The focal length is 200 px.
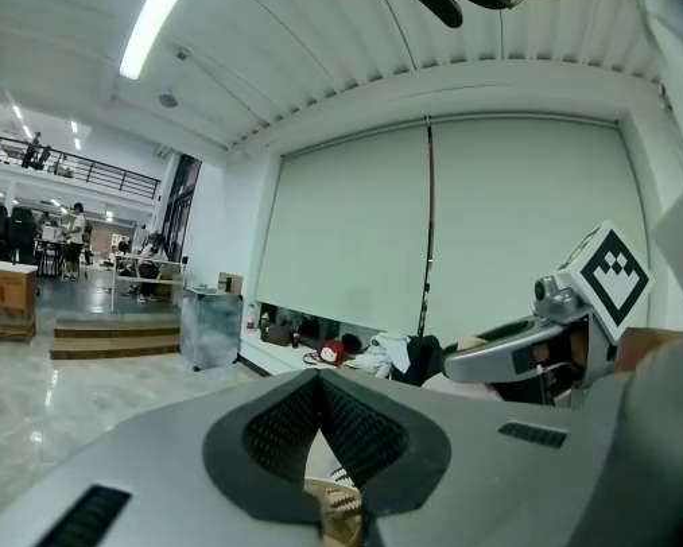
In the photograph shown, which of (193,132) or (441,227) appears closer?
(441,227)

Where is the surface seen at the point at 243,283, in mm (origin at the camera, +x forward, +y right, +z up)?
(2085, -1087, -116)

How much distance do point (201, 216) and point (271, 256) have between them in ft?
6.037

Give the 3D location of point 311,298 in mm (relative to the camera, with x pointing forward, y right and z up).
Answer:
(1872, -274, -234)

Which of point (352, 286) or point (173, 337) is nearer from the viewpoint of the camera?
point (352, 286)

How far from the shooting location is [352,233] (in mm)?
1761

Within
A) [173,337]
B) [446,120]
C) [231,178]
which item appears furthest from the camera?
[231,178]

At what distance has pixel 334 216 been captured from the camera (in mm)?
1858

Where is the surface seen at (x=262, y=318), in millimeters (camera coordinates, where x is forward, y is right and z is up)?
(1941, -803, -467)

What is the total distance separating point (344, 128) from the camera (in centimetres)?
177.4

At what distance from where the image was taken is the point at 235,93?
148.8cm

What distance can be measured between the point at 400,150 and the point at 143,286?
4028 mm

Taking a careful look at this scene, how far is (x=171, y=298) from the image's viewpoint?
2816 millimetres

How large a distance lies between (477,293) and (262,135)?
2784 mm

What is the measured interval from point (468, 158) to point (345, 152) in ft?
3.671

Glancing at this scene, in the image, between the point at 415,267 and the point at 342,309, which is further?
the point at 342,309

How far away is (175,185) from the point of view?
3.415 m

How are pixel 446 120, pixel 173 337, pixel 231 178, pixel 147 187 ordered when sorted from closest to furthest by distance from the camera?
1. pixel 446 120
2. pixel 173 337
3. pixel 231 178
4. pixel 147 187

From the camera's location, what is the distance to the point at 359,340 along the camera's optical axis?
1944 mm

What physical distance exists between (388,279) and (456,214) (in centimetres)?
69.9

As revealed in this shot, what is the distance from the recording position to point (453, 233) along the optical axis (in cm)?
139.5

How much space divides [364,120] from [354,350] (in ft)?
7.100

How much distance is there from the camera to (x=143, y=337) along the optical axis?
1.609m
